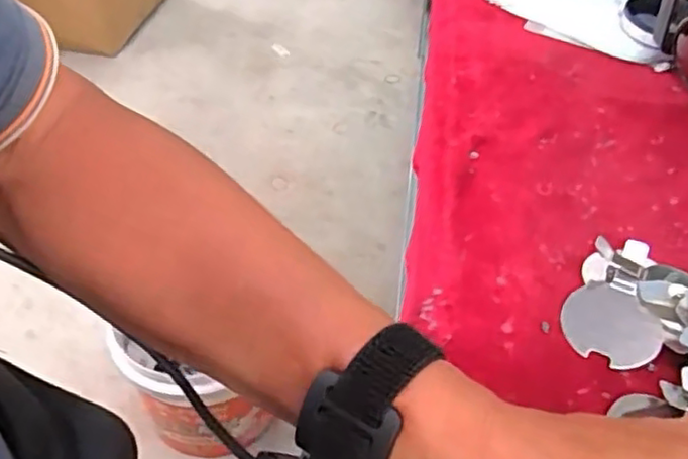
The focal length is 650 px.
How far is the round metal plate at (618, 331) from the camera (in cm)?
37.5
